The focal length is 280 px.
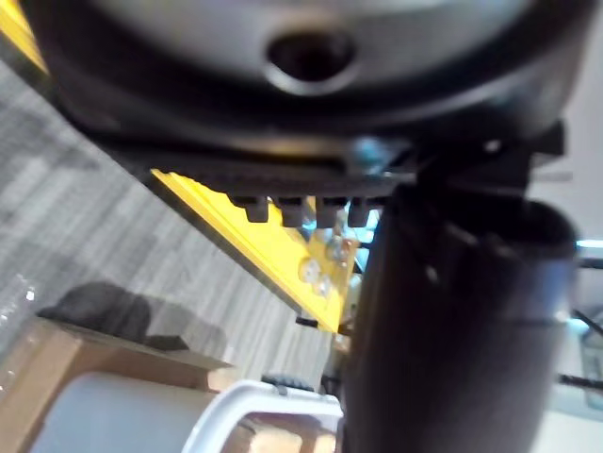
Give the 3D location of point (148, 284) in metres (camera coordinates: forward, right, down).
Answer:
(0.750, -0.440, 0.116)

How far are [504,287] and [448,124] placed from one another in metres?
0.028

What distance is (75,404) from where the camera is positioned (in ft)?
1.465

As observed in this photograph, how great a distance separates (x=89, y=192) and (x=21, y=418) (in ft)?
1.453

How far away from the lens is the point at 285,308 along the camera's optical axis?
4.448 feet

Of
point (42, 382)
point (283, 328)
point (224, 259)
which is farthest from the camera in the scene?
point (283, 328)

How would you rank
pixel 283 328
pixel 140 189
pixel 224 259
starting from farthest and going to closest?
pixel 283 328 > pixel 224 259 > pixel 140 189

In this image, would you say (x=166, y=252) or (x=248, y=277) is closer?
(x=166, y=252)

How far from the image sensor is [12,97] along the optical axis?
0.499 m

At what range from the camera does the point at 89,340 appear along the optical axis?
513mm

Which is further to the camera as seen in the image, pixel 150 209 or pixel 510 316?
pixel 150 209

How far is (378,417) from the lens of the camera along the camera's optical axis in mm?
59

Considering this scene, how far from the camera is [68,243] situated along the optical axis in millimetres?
593

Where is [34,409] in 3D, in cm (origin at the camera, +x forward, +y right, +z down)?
(47.4, -48.4, 29.1)

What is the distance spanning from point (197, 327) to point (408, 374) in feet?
3.181

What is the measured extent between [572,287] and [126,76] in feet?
0.255

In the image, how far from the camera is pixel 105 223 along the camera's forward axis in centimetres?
65.1

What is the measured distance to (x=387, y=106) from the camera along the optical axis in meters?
0.045

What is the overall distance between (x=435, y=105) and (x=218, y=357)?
1.102 meters

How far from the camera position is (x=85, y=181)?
60.9 centimetres

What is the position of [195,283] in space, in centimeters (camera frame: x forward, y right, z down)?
(88.3, -37.1, 13.4)

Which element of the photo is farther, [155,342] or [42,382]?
[155,342]

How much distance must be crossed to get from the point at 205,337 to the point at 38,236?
1.784 feet
